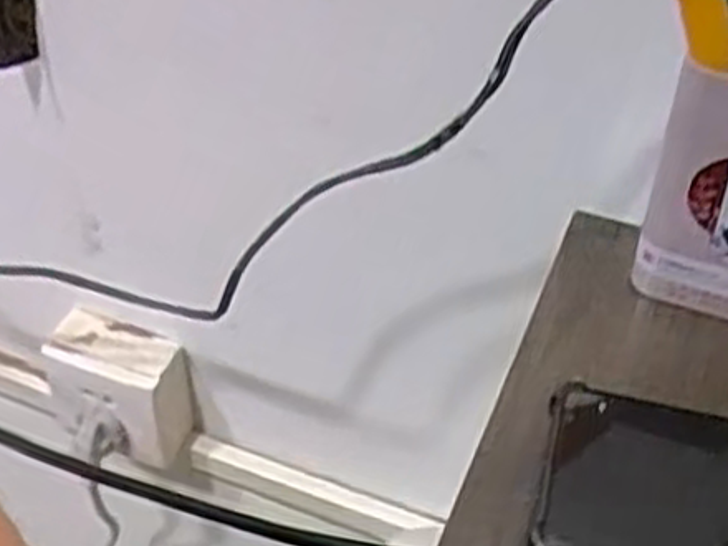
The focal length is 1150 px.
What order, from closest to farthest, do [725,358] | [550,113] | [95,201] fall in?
[725,358] < [550,113] < [95,201]

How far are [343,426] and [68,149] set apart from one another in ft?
0.80

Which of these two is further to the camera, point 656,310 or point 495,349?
point 495,349

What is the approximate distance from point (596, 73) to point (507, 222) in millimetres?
133

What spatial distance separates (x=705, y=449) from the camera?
1.782ft

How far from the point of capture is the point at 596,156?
54.3 centimetres

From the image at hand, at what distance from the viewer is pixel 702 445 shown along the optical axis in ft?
1.76

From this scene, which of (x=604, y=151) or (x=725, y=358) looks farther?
(x=604, y=151)

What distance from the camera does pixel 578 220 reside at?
1.674 feet

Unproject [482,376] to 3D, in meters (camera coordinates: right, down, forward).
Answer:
(0.067, 0.059, 0.653)

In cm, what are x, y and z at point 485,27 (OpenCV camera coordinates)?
(5.6, -11.3, 53.2)

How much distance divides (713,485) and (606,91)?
220 millimetres

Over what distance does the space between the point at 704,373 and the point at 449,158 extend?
168 mm

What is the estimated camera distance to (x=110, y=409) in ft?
2.50

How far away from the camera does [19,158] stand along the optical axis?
0.70 meters

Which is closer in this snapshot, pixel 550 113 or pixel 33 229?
pixel 550 113

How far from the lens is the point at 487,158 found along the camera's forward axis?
549 mm

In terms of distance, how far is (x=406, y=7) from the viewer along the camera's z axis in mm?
538

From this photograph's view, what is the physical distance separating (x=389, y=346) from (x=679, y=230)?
26.5cm

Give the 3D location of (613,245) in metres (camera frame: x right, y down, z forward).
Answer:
(0.109, -0.012, 0.502)

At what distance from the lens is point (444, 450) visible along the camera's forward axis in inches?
27.93

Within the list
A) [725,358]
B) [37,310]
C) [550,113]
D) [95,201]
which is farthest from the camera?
[37,310]

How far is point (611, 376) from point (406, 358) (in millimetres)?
251
